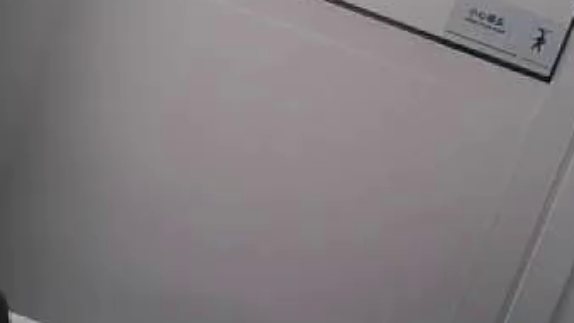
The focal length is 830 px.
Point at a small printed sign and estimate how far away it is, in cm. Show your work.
Position in the image: (508, 33)
Edges: (453, 11), (558, 52)
Size in the image = sqrt((558 - 453)**2 + (52 - 11)**2) = 113 px
Physical size ~ 13.3 cm
Depth = focal length * physical size / size in the image = 830 * 13.3 / 113 = 97.7 cm
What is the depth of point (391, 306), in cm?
102.4
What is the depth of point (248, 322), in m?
1.036
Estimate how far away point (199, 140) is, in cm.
103.0
